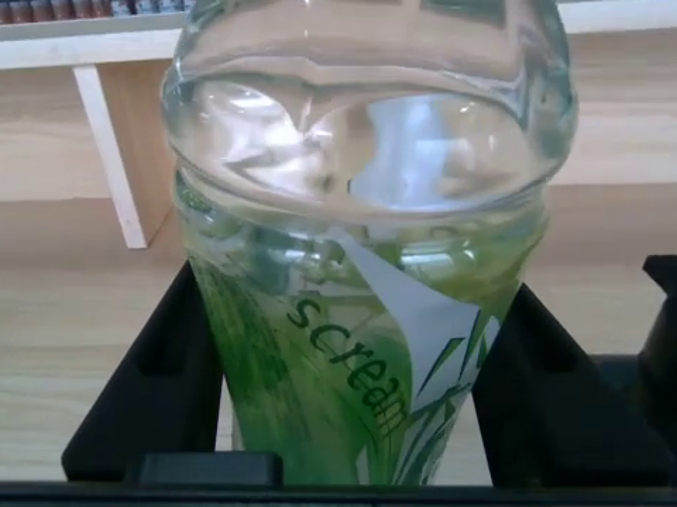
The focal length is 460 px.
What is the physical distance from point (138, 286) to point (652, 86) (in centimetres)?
45.9

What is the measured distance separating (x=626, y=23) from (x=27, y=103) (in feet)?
1.691

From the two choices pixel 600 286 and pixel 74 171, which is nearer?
pixel 600 286

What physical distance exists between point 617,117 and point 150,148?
0.422 metres

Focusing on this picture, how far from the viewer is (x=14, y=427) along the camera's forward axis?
253 millimetres

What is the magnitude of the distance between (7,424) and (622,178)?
0.528 m

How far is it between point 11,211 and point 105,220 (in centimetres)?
12.4

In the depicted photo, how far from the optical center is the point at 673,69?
1.314 ft

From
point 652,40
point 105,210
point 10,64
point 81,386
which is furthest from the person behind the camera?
point 105,210

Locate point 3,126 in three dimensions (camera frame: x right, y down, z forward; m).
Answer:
(-0.351, -0.134, 0.458)

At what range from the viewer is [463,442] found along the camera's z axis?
23.8 cm

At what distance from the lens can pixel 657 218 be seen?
0.407m

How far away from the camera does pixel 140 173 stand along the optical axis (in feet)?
1.327

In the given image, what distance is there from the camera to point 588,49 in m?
0.390

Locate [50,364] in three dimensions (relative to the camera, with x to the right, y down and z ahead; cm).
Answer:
(-19.2, 7.4, 29.4)

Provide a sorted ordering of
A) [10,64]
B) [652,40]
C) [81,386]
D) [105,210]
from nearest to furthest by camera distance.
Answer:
1. [81,386]
2. [10,64]
3. [652,40]
4. [105,210]

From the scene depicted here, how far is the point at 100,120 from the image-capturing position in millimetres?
347

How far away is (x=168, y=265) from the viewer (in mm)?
383

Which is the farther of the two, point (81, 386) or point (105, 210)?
point (105, 210)

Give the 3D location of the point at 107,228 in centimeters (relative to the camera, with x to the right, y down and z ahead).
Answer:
(-22.7, -2.4, 44.0)

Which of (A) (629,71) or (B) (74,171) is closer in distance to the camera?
(A) (629,71)

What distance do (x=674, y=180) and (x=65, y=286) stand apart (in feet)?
1.826

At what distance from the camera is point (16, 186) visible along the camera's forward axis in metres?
0.495
